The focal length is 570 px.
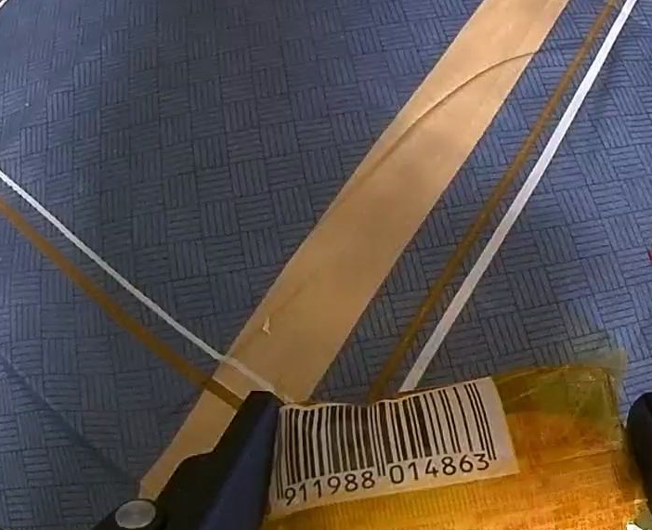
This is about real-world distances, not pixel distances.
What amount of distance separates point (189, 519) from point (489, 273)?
0.339ft

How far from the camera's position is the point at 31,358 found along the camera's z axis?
0.513 ft

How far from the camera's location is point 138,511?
3.10 inches

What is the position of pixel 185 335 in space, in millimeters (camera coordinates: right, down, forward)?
(-39, 19, 153)

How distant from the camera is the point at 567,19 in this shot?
0.17m

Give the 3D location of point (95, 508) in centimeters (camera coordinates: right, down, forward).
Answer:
(-6.8, 6.6, 14.1)

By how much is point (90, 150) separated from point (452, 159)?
0.12 meters

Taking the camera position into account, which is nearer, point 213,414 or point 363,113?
point 213,414

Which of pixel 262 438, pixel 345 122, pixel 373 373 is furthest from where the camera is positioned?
pixel 345 122

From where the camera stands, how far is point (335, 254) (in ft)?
0.51

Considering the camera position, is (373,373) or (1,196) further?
(1,196)

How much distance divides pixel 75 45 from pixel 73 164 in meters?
0.05

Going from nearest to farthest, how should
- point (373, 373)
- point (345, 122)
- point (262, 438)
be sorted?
point (262, 438), point (373, 373), point (345, 122)

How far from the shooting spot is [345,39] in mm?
178

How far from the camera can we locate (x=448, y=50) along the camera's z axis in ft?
0.57

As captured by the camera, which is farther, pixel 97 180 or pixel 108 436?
pixel 97 180

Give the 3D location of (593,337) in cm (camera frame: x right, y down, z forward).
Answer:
(7.1, 2.0, 14.0)

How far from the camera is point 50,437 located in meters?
0.15

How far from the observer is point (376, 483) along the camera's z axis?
97 millimetres

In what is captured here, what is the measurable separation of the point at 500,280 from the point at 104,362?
113 mm

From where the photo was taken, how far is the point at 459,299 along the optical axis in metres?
0.15

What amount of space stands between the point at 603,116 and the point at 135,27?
16.8 cm

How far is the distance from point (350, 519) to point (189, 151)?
0.12 metres
